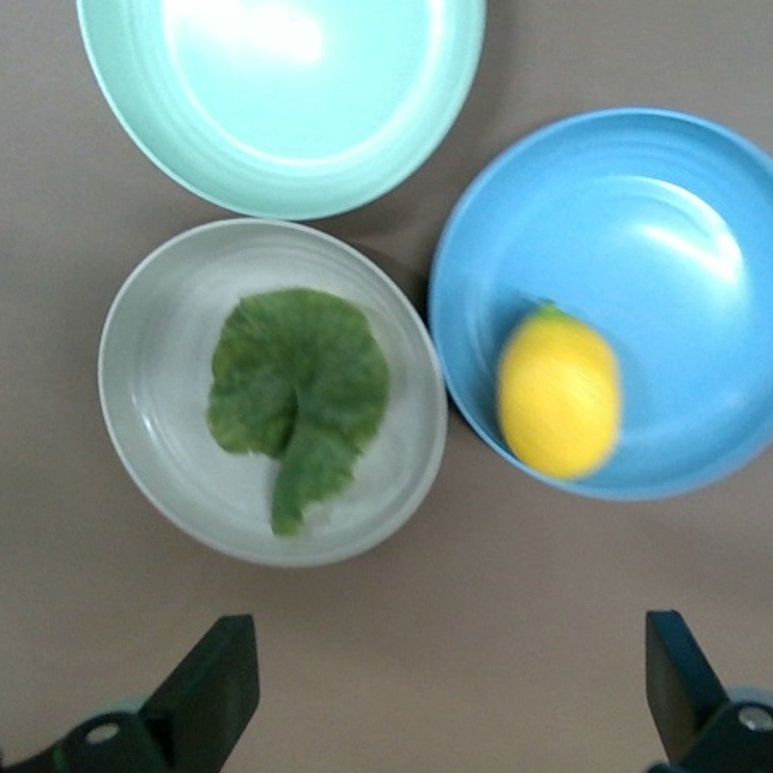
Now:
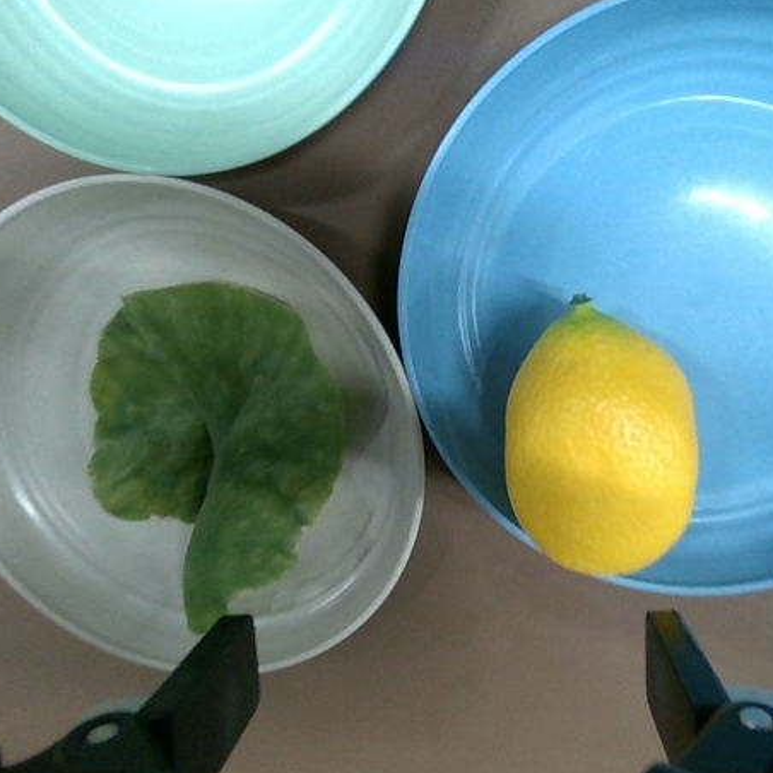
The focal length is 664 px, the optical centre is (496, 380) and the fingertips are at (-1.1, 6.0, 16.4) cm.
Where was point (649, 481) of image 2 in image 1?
[589, 417]
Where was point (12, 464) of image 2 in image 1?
[148, 414]
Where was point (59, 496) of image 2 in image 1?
[179, 438]
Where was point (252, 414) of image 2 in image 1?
[326, 379]
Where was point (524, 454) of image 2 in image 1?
[510, 402]
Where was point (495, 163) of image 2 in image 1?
[496, 214]
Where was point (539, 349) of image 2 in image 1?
[520, 333]
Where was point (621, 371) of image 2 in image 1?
[574, 347]
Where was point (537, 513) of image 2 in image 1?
[519, 442]
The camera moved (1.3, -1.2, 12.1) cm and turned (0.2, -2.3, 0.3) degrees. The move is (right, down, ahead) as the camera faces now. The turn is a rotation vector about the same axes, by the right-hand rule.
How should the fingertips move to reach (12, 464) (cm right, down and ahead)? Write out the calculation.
In image 1: (148, 414)
Lens distortion: small
Without the rotation = (148, 414) rotated by (-0.2, 2.3, -0.3) degrees = (181, 417)
Parallax in x = 181 - 12 = 169 px
Pixels from centre = 181 - 496 = -315 px
Depth = (focal length · move right - pixels from centre · move ahead) / parallax = (664 · 1.3 - (-315) · 12.1) / 169 = (863.2 - (-3811.5)) / 169 = 4674.7 / 169 = 27.7 cm
Right of the camera ≈ -20.5 cm
Down from the camera ≈ 3.5 cm
From the fingertips = (right, down, depth) - fingertips = (-20.5, 3.5, 27.7) - (-1.1, 6.0, 16.4) = (-19.4, -2.5, 11.3) cm
If I closed now, would that point be between the fingertips? no
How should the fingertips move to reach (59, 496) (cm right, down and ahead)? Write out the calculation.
In image 1: (179, 438)
Lens distortion: small
Without the rotation = (179, 438) rotated by (-0.2, 2.3, -0.3) degrees = (211, 441)
Parallax in x = 211 - 59 = 152 px
Pixels from centre = 211 - 496 = -285 px
Depth = (focal length · move right - pixels from centre · move ahead) / parallax = (664 · 1.3 - (-285) · 12.1) / 152 = (863.2 - (-3448.5)) / 152 = 4311.7 / 152 = 28.4 cm
Right of the camera ≈ -19.0 cm
Down from the camera ≈ 5.0 cm
From the fingertips = (right, down, depth) - fingertips = (-19.0, 5.0, 28.4) - (-1.1, 6.0, 16.4) = (-17.9, -1.0, 12.0) cm
If I closed now, would that point be between the fingertips? no
